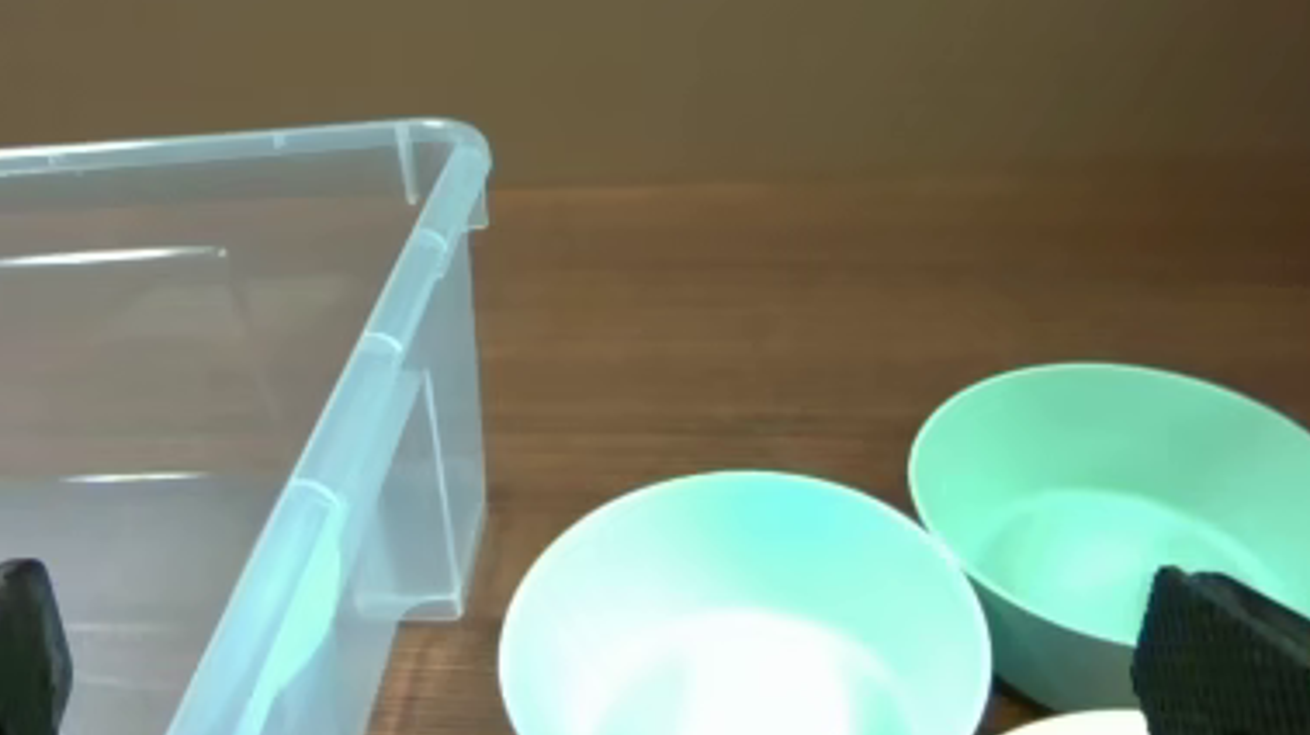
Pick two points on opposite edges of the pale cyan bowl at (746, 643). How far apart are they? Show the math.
Actual size ~ 11.8 cm
Edges: (500, 653), (989, 653)
Size in pixels = 989 - 500 = 489 px
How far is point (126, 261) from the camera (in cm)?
38.1
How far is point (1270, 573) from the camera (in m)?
0.323
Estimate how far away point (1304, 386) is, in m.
0.419
